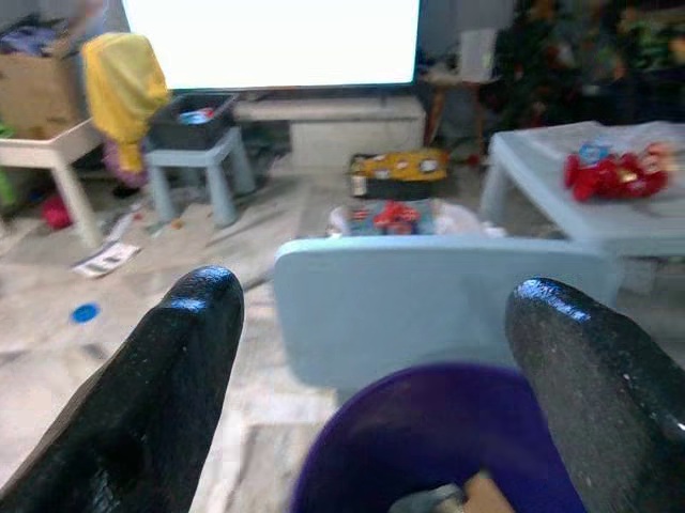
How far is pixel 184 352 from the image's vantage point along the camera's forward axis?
0.068 m

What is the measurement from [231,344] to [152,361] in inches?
1.15

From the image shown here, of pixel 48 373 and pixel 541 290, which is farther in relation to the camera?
pixel 48 373

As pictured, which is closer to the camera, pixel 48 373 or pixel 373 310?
pixel 373 310

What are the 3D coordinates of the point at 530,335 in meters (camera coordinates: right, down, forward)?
(0.039, 0.017, 0.091)

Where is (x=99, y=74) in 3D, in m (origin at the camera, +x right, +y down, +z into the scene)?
(-0.675, -0.494, 1.183)

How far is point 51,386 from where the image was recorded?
943mm

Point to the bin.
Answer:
[429, 445]

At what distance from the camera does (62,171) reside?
1.221 meters

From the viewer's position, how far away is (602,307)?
0.267ft

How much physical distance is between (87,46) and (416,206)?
982 mm

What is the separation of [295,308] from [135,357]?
0.368m

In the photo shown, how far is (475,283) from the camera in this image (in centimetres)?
40.7

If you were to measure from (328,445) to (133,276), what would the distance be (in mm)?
1100

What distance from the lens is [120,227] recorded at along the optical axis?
1.435 metres

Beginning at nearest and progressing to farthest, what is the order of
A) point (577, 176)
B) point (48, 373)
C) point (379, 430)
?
point (379, 430) < point (577, 176) < point (48, 373)

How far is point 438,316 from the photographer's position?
426 mm

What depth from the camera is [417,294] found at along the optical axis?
1.365ft
